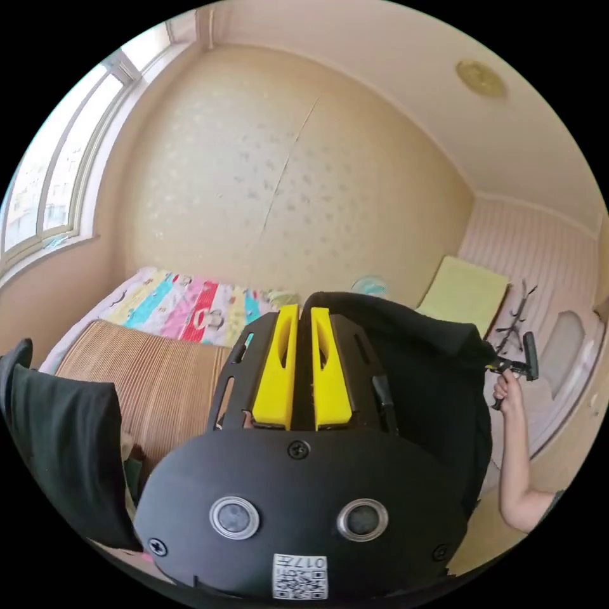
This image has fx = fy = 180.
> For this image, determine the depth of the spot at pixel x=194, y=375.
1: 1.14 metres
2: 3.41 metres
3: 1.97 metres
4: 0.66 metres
4
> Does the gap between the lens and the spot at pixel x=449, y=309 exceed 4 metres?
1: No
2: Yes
1
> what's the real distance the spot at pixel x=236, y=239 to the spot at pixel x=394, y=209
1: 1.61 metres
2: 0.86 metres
1
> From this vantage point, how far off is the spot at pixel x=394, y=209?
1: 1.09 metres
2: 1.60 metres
2
